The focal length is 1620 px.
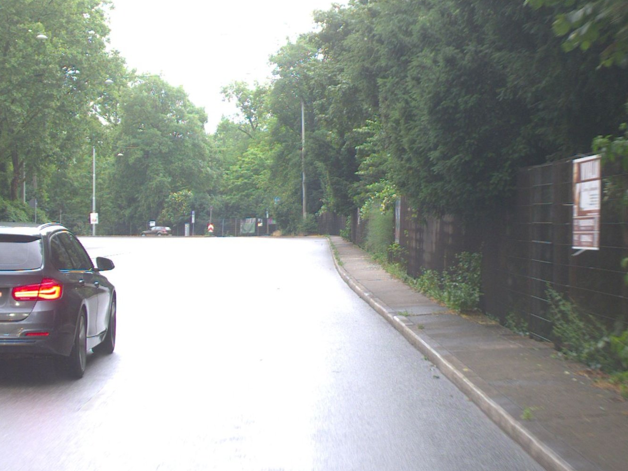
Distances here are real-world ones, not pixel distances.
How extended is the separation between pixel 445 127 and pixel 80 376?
267 inches

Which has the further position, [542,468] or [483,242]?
[483,242]

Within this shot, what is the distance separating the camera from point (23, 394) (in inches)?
540

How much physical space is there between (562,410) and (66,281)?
15.1 ft

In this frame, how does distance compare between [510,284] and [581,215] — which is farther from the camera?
[510,284]

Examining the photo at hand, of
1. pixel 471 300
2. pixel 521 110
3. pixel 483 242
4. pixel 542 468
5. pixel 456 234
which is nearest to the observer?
pixel 542 468

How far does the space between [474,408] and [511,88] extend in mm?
6914

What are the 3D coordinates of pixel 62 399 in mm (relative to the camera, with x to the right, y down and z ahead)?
(-2090, 1352, 13434)

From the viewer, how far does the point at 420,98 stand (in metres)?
22.6

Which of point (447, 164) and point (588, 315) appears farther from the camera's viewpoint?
point (447, 164)

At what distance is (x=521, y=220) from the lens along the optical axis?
19.8 metres

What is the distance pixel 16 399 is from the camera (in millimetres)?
13269

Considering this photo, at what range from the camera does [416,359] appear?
17484 mm

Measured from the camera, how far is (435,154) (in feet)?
66.8

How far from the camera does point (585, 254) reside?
15.6 m

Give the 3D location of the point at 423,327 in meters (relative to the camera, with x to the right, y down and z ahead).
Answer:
(1.39, 1.16, 20.56)

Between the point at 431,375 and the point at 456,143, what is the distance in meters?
4.26

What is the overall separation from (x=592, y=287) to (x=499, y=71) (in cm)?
430

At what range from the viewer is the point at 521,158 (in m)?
19.0

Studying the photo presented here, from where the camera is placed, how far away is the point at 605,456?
9562 millimetres

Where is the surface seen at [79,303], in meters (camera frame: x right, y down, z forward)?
(-2.05, 0.59, 14.12)

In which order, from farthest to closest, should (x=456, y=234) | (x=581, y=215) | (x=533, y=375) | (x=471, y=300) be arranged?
(x=456, y=234) > (x=471, y=300) > (x=581, y=215) > (x=533, y=375)

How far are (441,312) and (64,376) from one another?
34.4 feet
